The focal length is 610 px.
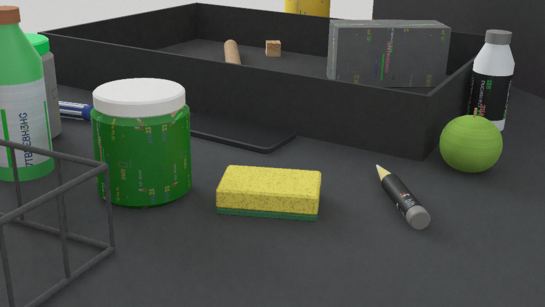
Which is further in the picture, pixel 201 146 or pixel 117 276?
pixel 201 146

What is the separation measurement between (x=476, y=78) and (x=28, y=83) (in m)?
0.519

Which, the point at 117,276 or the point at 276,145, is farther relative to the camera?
the point at 276,145

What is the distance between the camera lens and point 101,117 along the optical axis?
532 millimetres

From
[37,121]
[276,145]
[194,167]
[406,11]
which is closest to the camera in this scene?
[37,121]

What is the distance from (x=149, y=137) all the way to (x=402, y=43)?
52.0 cm

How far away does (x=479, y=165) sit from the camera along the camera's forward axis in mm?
628

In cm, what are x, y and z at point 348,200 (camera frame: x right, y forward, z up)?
(7.2, 58.3, -4.5)

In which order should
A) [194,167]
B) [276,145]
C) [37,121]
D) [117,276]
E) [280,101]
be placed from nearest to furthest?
[117,276] < [37,121] < [194,167] < [276,145] < [280,101]

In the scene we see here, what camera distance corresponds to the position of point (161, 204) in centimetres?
55.7

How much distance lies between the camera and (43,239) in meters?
0.504

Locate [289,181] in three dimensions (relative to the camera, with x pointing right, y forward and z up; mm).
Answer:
(16, 561, -25)

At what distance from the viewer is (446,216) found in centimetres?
55.7

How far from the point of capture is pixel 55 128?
70.6 centimetres

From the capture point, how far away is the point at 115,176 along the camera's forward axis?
0.542 m

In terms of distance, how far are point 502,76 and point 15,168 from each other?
0.558 metres

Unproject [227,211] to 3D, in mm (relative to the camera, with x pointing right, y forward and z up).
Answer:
(-40, 548, -51)

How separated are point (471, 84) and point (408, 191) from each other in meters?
0.277

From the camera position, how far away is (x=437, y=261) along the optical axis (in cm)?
48.5

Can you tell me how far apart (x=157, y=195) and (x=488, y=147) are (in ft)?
1.086

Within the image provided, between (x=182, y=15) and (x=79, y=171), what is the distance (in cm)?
64.4

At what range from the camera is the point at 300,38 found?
45.17 inches

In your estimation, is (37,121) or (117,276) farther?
(37,121)
